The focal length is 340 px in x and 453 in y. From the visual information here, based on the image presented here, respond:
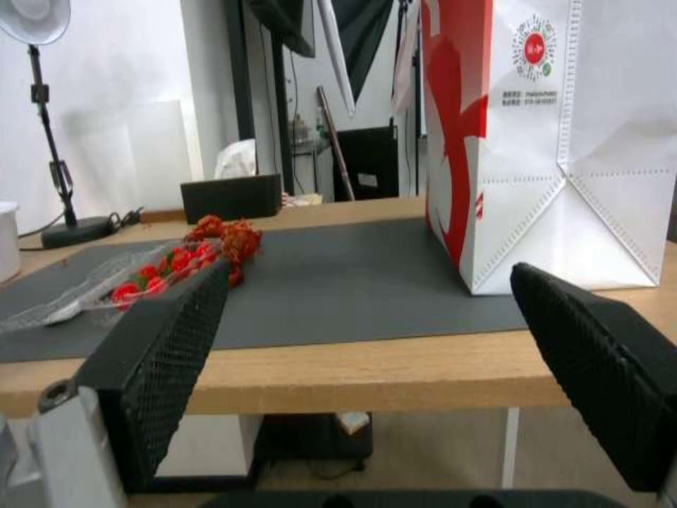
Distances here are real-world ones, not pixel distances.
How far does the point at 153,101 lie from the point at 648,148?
101.5 cm

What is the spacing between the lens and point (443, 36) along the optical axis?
0.40 meters

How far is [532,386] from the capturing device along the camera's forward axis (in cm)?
25.5

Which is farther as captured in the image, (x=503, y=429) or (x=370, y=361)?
(x=503, y=429)

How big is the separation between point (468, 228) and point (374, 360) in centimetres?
16.7

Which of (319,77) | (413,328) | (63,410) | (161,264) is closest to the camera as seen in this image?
(63,410)

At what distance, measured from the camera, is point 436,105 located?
0.44 m

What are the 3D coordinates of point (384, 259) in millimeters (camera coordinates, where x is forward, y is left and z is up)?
(510, -67, -9)

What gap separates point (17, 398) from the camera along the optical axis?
0.31 m

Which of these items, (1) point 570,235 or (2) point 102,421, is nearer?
(2) point 102,421

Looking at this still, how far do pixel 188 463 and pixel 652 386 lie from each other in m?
1.41

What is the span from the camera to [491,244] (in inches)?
14.35

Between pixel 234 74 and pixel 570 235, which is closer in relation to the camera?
pixel 570 235

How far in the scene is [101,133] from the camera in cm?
94.4

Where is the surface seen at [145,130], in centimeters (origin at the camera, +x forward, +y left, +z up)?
(88.7, 50.7, 23.7)

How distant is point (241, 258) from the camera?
54.2 cm

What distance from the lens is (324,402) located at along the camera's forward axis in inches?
10.91

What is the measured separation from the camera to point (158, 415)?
79 mm

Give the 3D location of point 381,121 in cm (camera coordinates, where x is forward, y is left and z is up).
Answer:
(285.7, -35.4, 82.1)

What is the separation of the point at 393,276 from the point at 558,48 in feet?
0.83

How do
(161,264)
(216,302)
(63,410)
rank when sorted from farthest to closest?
(161,264)
(216,302)
(63,410)

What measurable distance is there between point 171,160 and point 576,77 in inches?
34.98

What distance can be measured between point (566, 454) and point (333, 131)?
2206 millimetres
